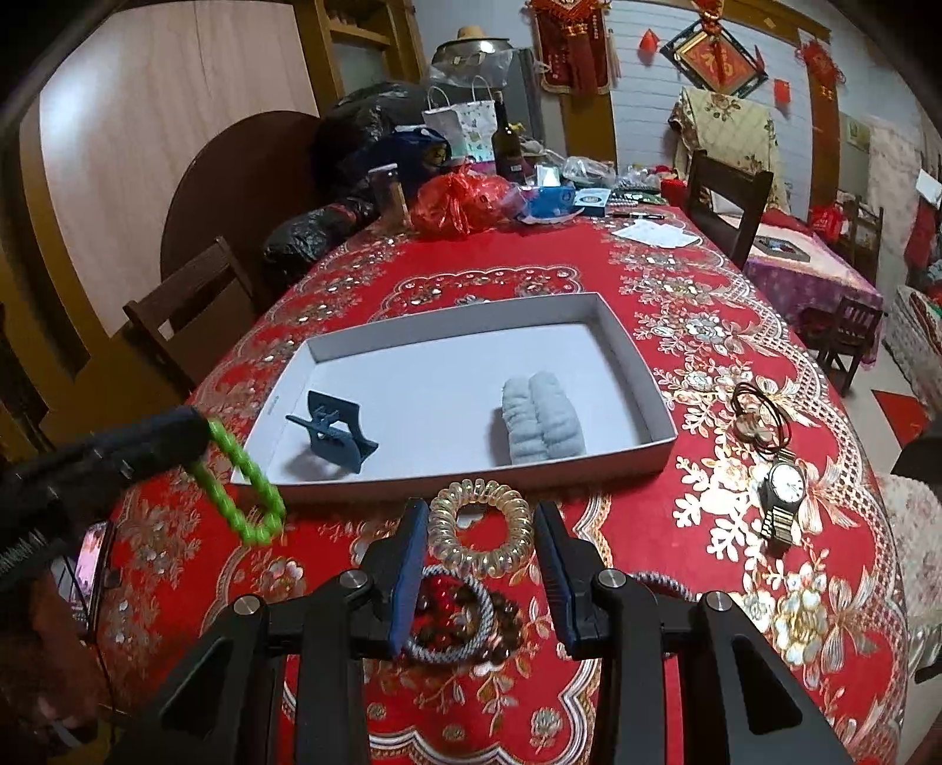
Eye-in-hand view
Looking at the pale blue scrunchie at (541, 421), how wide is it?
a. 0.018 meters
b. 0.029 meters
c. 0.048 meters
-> c
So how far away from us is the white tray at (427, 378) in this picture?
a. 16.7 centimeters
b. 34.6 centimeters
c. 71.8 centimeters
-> b
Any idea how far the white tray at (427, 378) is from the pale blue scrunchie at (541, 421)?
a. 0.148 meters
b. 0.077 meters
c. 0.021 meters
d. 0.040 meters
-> a
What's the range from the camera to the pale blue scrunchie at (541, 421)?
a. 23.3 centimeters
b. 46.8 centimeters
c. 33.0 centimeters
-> a
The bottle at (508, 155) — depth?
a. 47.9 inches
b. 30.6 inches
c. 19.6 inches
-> b
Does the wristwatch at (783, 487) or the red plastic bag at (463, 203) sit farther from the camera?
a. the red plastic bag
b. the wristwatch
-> a
